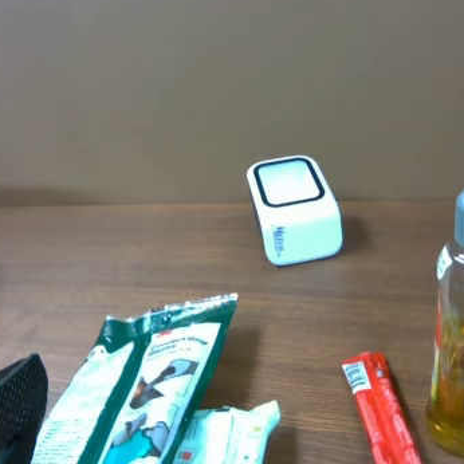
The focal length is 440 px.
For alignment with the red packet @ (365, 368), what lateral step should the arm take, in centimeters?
8.0 cm right, more or less.
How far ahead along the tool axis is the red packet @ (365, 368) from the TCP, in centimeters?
Still 17.7 cm.
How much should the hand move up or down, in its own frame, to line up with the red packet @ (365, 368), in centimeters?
Move 16.2 cm down.
